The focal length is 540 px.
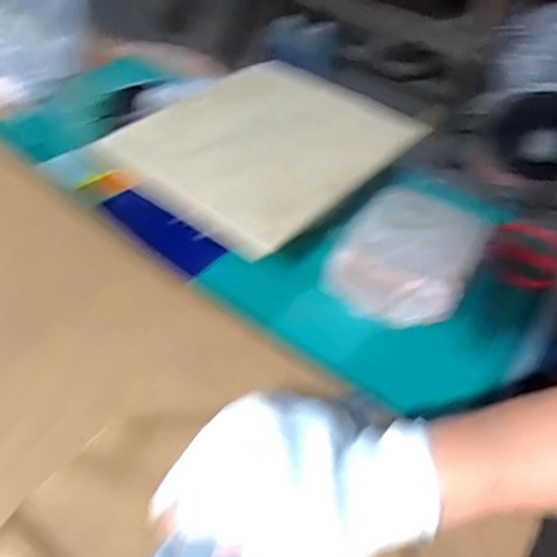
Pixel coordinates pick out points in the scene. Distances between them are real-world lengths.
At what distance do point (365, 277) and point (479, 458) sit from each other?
0.678ft

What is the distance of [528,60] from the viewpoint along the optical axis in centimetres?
174.3

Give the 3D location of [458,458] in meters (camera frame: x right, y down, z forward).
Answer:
(0.108, 0.109, 0.323)

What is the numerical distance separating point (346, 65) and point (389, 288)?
1.949m

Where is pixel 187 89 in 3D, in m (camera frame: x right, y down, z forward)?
(-0.112, -0.232, 0.660)

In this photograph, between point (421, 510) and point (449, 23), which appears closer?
point (421, 510)

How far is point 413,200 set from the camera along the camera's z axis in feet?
1.849

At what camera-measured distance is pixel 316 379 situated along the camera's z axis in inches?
17.29

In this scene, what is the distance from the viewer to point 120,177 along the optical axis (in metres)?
0.537

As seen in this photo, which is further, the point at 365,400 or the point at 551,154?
the point at 551,154

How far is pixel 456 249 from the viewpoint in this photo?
52.0cm

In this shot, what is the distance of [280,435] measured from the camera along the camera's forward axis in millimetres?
326

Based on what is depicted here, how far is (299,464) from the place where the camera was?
31.2 cm

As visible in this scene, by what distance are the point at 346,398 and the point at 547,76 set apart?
1.731m

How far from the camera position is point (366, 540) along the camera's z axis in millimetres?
308

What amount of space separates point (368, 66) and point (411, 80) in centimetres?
18.4

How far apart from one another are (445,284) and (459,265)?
0.133 ft

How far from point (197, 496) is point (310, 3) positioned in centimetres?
212.9

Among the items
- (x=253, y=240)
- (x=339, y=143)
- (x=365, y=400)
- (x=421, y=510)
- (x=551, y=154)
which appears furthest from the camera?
(x=551, y=154)

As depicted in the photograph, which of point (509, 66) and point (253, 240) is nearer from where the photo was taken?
point (253, 240)

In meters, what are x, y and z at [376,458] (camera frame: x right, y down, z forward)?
(0.059, 0.109, 0.326)

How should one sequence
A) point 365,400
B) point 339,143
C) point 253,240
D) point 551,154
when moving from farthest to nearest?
point 551,154 > point 339,143 > point 253,240 > point 365,400

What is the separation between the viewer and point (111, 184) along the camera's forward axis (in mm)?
540
